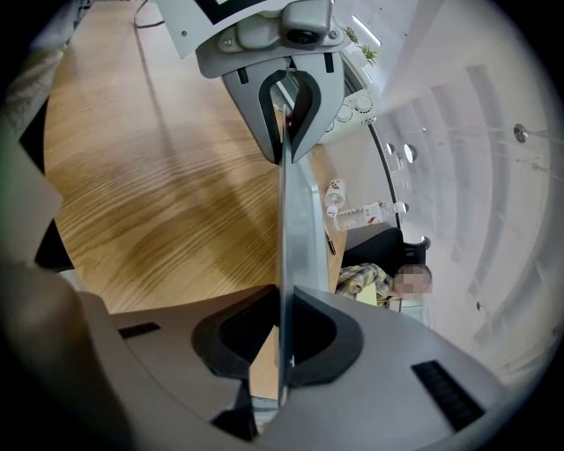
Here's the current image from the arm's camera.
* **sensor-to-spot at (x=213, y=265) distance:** 13 cm
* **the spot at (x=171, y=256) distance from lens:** 10 cm
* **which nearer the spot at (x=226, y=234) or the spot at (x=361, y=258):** the spot at (x=226, y=234)
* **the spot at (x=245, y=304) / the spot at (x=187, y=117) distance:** 23 cm
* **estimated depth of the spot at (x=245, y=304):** 7 cm
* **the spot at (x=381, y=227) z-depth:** 66 cm
